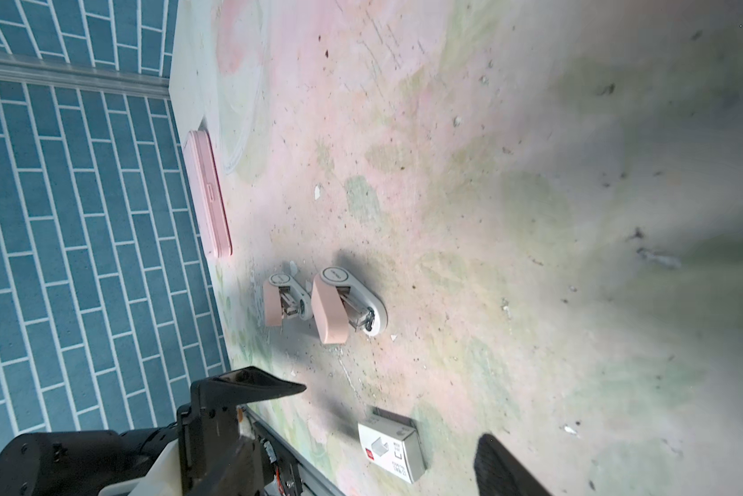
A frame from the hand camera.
Longest visible extent of the box (cm)?

About 5.9 cm.

Measure the pale pink stapler at (345, 303) to the box at (387, 439), straight line. Report lengths in cm.

About 9.9 cm.

